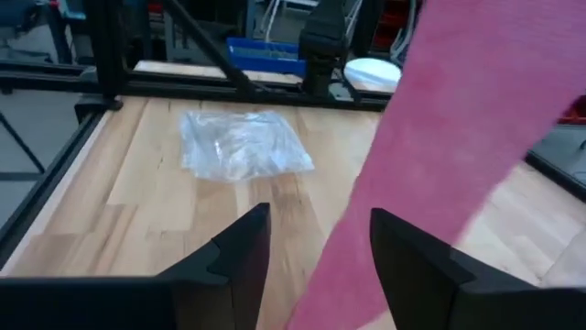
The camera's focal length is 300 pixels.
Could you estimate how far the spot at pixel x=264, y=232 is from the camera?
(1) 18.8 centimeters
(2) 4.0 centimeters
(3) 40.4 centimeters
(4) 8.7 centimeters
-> (4) 8.7 centimeters
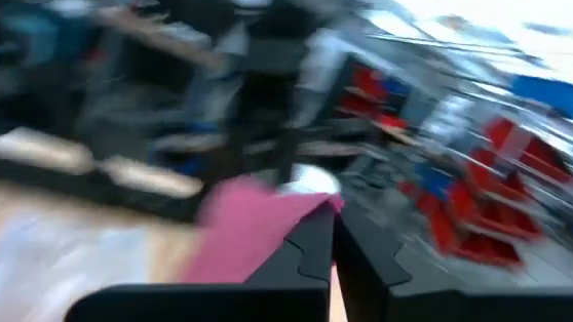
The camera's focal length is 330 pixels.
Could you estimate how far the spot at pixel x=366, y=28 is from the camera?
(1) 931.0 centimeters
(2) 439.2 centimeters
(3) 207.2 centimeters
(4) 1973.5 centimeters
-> (2) 439.2 centimeters
